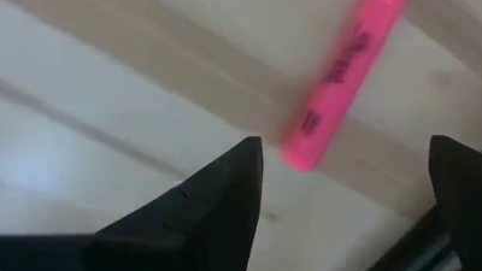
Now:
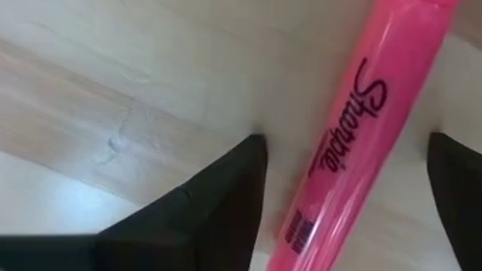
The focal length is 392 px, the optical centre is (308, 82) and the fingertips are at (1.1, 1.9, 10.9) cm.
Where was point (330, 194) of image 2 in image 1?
[331, 97]
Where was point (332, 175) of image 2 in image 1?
[334, 85]
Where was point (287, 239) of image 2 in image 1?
[302, 128]
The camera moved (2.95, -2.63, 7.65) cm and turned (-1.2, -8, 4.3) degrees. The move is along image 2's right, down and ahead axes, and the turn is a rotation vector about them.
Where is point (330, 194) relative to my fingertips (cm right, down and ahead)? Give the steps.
Match in image 1: (331, 97)
Lens distortion: small
With the camera's turn undone = (331, 97) rotated by (1.2, 8, -4.3) degrees = (387, 85)
Shift in y = 85 - 194 = -109 px
Pixels from centre = 85 - 82 = 3 px
Depth = (focal length * move down - pixels from centre * move ahead) / shift = (392 * (-2.63) - 3 * 7.65) / (-109) = (-1030.96 - 22.95) / (-109) = -1053.91 / (-109) = 9.7 cm
Right of the camera = (x - centre x) * depth / focal length = (330 - 308) * 9.7 / 392 = 0.5 cm
Down from the camera = (y - centre y) * depth / focal length = (194 - 82) * 9.7 / 392 = 2.8 cm
From the fingertips = (right, down, depth) - fingertips = (0.5, 2.8, 9.7) - (1.1, 1.9, 10.9) = (-0.6, 0.9, -1.2) cm
Between the fingers? yes
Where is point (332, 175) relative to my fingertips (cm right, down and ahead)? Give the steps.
Match in image 1: (334, 85)
Lens distortion: small
With the camera's turn undone = (334, 85) rotated by (1.2, 8, -4.3) degrees = (390, 73)
Shift in y = 73 - 175 = -102 px
Pixels from centre = 73 - 82 = -9 px
Depth = (focal length * move down - pixels from centre * move ahead) / shift = (392 * (-2.63) - (-9) * 7.65) / (-102) = (-1030.96 - (-68.85)) / (-102) = -962.11 / (-102) = 9.4 cm
Right of the camera = (x - centre x) * depth / focal length = (332 - 308) * 9.4 / 392 = 0.6 cm
Down from the camera = (y - centre y) * depth / focal length = (175 - 82) * 9.4 / 392 = 2.2 cm
From the fingertips = (right, down, depth) - fingertips = (0.6, 2.2, 9.4) - (1.1, 1.9, 10.9) = (-0.5, 0.3, -1.5) cm
Between the fingers? yes
